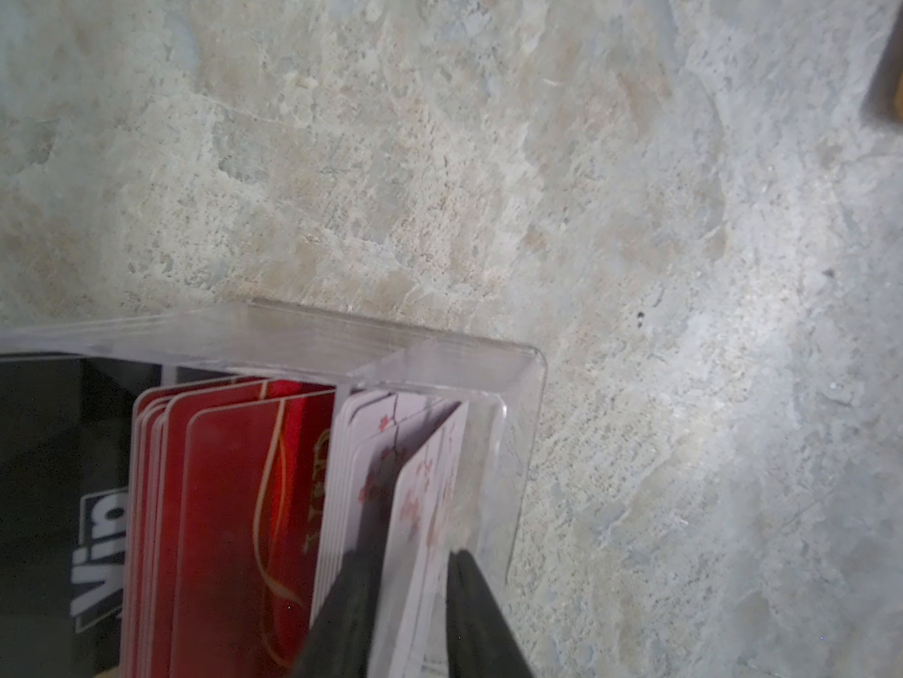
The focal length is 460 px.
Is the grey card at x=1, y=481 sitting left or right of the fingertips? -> left
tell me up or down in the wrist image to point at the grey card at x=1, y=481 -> up
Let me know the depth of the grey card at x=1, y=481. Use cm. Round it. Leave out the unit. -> 8
